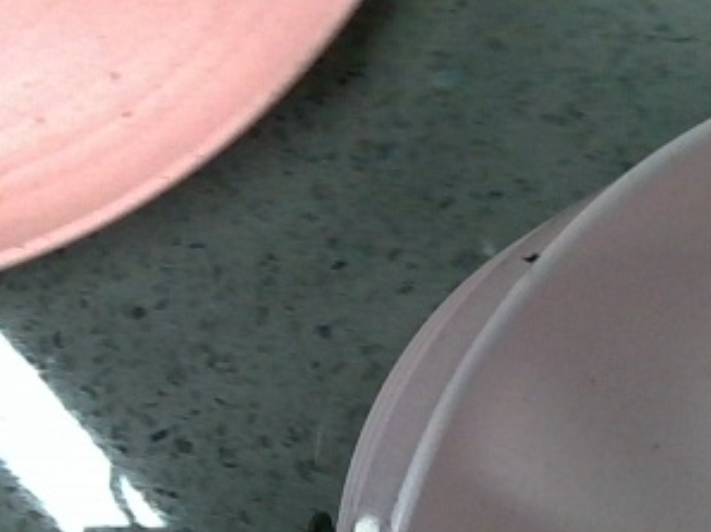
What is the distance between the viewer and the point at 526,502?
142mm

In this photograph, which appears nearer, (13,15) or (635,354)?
(635,354)

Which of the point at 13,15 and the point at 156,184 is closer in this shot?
the point at 156,184

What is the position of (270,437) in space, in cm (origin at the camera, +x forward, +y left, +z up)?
(17.3, 1.6, -3.2)

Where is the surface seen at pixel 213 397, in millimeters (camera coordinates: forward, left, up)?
(174, 26, -24)

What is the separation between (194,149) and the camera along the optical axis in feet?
0.488

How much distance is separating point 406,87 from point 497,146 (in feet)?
0.066

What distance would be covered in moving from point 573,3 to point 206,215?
7.9 centimetres

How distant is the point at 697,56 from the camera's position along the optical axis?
0.608 ft

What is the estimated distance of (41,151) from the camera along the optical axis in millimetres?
168

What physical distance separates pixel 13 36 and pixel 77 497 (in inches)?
3.45

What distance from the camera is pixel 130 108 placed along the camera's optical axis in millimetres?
168

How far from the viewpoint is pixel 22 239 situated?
145 millimetres

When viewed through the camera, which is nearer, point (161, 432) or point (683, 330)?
point (683, 330)

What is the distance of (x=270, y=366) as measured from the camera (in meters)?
0.175

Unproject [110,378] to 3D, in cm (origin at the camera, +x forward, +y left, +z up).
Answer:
(17.4, 4.6, -2.1)

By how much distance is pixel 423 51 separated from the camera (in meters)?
0.184

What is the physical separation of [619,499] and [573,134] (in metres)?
0.069

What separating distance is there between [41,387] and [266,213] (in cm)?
5.3

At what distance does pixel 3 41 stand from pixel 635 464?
134 mm

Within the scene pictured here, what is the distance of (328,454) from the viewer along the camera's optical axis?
0.173 m
